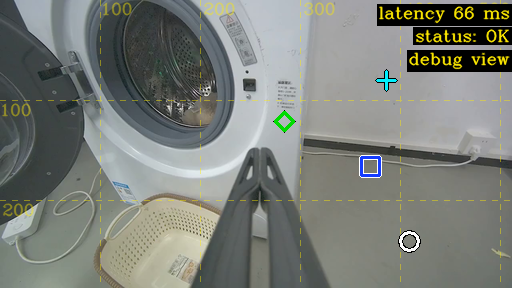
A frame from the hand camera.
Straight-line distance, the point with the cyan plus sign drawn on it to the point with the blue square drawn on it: 35.4 cm.
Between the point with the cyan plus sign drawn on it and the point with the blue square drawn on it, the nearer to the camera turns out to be the point with the cyan plus sign drawn on it.
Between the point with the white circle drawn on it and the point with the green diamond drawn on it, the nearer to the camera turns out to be the point with the green diamond drawn on it.
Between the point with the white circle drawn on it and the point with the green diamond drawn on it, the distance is 58.0 cm.
